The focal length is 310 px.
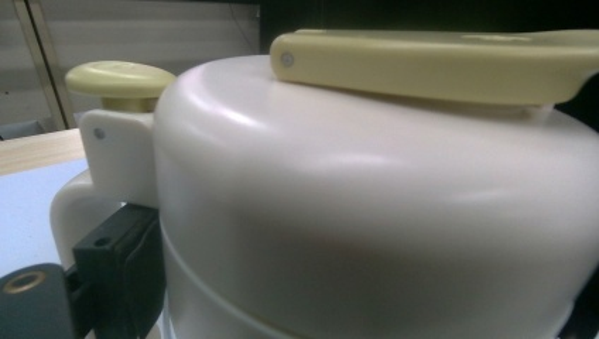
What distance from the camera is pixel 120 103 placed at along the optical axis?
0.071m

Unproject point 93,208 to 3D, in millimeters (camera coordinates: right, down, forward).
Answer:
(-56, 11, 84)

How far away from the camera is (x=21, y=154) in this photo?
0.265 meters

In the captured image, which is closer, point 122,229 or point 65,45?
point 122,229

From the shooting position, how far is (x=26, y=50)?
97.3 cm

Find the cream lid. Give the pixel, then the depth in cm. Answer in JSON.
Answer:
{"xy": [368, 197], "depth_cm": 4.3}

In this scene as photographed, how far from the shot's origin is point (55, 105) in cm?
109.6

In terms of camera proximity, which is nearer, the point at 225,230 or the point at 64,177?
the point at 225,230

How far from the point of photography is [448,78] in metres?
0.054

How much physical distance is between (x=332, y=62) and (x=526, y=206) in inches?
1.64

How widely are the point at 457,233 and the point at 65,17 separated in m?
1.335

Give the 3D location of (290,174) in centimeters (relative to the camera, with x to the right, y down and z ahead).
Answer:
(-0.1, 0.1, 4.5)

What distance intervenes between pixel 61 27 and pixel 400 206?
4.368 feet

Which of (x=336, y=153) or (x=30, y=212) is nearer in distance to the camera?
(x=336, y=153)

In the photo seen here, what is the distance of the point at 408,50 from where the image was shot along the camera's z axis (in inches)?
2.16

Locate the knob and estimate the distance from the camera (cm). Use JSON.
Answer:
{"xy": [120, 79], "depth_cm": 6.8}

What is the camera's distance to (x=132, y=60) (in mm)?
1173

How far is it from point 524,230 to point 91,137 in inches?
3.48

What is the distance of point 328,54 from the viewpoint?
6.1cm
